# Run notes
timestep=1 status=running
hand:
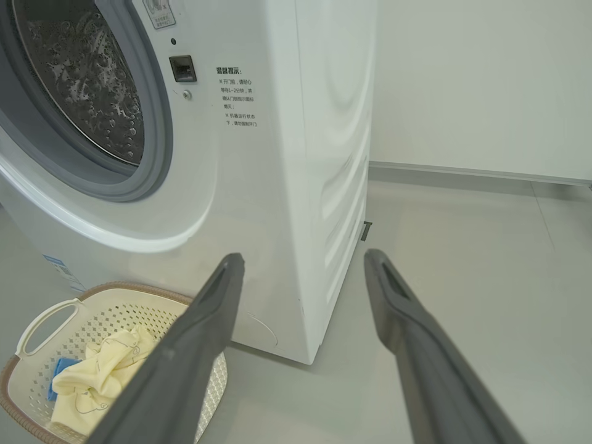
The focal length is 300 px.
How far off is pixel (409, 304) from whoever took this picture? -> Roughly 8.2 centimeters
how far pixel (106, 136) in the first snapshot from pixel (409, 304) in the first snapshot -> Roughly 60.7 centimeters
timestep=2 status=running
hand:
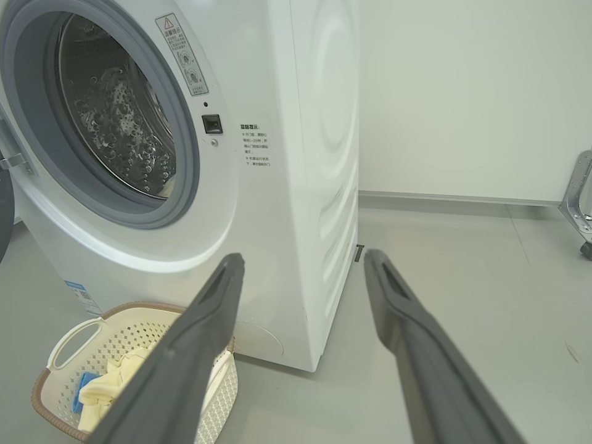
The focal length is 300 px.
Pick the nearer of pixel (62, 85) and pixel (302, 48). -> Pixel (302, 48)
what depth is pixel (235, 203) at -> Roughly 39.2 centimeters
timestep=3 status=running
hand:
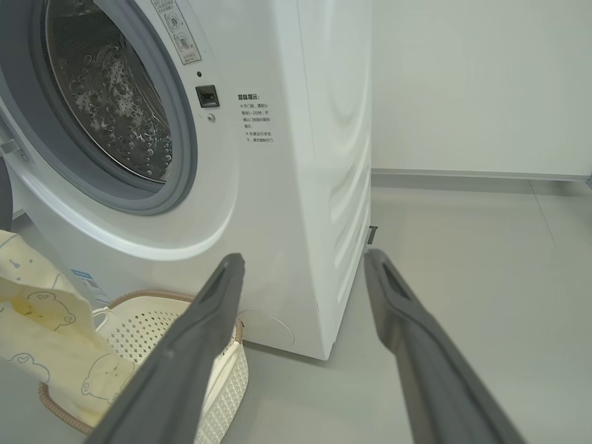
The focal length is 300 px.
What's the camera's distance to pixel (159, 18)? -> Roughly 29.0 centimeters
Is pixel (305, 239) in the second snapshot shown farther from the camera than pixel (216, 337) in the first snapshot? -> Yes
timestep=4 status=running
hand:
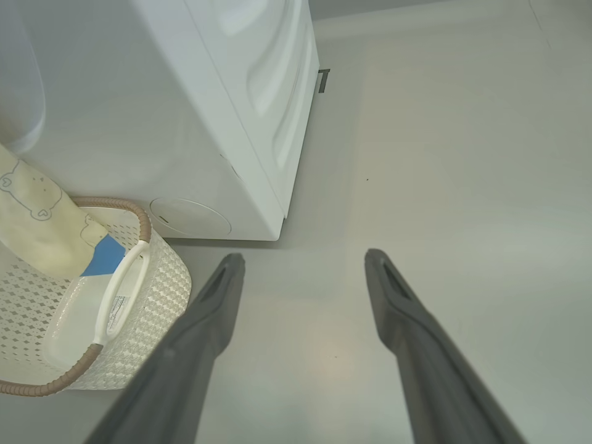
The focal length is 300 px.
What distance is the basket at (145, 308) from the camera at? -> Roughly 34.9 centimeters
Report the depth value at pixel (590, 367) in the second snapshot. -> Roughly 52.0 centimeters
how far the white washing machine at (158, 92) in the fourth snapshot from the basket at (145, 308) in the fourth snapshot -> Roughly 23.7 centimeters
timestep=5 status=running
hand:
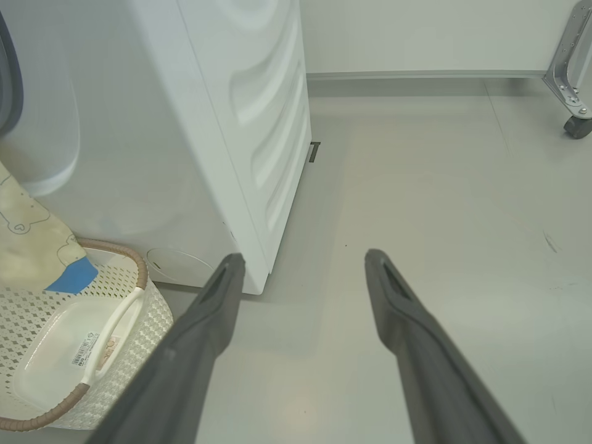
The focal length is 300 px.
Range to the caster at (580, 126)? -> Roughly 63.1 centimeters
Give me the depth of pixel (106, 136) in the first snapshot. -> Roughly 53.7 centimeters
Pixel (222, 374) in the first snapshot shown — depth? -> Roughly 47.0 centimeters
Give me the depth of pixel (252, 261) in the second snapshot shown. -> Roughly 44.1 centimeters
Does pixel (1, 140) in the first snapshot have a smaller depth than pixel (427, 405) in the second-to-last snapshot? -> No
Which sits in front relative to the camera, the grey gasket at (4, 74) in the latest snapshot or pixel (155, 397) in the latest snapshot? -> Pixel (155, 397) in the latest snapshot
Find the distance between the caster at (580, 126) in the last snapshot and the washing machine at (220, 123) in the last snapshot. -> Roughly 78.4 centimeters
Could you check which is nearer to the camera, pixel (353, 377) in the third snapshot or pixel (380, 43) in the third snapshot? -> Pixel (353, 377) in the third snapshot
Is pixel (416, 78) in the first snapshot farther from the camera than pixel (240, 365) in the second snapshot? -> Yes
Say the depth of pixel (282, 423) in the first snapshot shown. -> Roughly 46.4 centimeters
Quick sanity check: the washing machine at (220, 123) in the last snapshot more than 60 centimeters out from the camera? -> No
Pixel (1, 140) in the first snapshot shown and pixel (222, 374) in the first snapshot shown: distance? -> Roughly 49.4 centimeters
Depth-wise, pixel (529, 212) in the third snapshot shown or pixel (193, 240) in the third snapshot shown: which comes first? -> Pixel (193, 240) in the third snapshot shown
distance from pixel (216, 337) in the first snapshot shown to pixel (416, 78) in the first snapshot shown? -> Roughly 84.0 centimeters
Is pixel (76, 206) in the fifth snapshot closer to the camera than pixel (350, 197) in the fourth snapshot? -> Yes
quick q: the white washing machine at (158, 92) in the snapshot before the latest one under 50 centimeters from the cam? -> Yes
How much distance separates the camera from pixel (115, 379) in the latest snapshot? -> Roughly 34.8 centimeters
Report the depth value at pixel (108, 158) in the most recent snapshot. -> Roughly 29.9 centimeters
